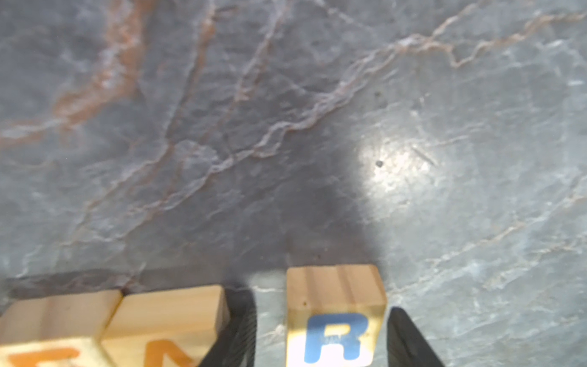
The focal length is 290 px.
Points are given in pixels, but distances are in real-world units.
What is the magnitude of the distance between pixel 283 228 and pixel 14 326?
7.6 centimetres

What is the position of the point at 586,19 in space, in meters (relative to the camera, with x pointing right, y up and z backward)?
(0.069, 0.036, -0.060)

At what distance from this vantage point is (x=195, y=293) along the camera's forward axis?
9.3 centimetres

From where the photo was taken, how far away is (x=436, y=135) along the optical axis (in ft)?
0.240

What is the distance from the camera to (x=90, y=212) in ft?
0.260

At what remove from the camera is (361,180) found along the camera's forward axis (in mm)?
79

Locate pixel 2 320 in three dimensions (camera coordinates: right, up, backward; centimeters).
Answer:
(-8.0, -3.5, -8.7)

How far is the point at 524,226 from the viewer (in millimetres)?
92

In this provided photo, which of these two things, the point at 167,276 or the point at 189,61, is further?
the point at 167,276

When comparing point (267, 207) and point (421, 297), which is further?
point (421, 297)

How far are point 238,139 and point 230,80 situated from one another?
0.53 inches

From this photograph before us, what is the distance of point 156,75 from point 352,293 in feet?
0.246

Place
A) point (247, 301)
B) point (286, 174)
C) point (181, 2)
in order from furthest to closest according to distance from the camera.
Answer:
point (247, 301) > point (286, 174) > point (181, 2)

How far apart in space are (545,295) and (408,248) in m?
0.071

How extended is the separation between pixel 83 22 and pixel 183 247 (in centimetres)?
5.6

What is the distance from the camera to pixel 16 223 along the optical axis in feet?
0.261

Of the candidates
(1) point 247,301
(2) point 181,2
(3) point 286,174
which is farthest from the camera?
(1) point 247,301

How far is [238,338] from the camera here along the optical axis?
8.3cm

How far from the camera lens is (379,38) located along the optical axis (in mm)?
61

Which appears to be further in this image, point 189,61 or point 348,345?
point 348,345

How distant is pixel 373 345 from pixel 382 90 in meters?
0.074

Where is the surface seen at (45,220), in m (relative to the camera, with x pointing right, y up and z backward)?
(-0.064, -0.009, -0.080)

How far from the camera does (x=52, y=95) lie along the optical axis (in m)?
0.064
